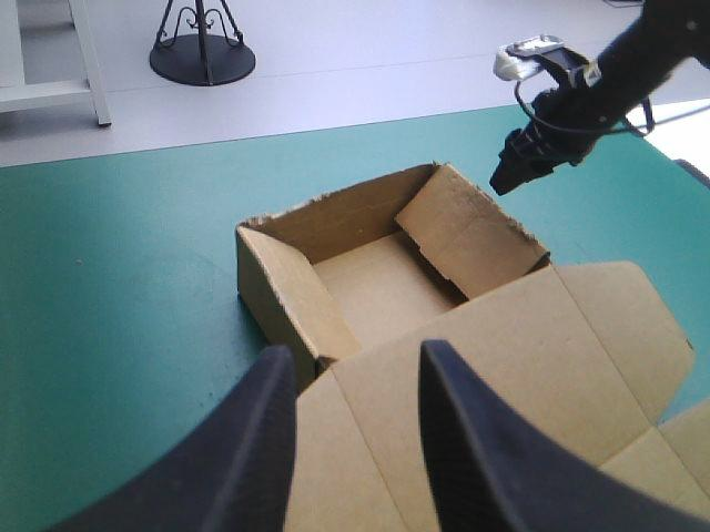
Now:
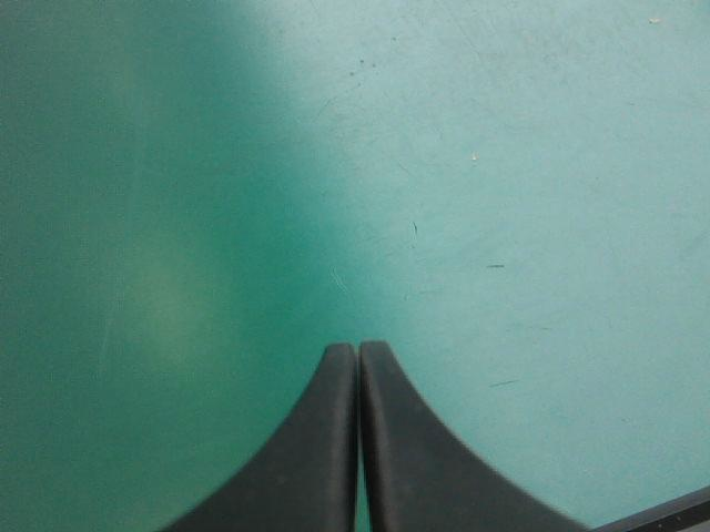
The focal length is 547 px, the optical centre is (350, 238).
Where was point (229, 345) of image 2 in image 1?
out of view
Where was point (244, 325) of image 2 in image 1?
out of view
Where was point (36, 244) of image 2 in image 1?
out of view
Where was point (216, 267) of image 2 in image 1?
out of view
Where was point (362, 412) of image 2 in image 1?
on the gripper
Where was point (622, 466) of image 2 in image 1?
out of view
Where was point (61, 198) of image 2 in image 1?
out of view
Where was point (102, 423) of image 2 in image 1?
out of view
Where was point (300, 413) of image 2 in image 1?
on the gripper
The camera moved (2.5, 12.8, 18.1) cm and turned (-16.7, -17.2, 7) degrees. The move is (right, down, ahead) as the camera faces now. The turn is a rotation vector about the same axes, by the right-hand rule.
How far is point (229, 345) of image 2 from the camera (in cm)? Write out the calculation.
In image 1: out of view, so can't triangulate
Estimated depth ~ 29.0 cm
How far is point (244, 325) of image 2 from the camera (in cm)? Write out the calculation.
In image 1: out of view, so can't triangulate
Estimated depth ~ 29.4 cm
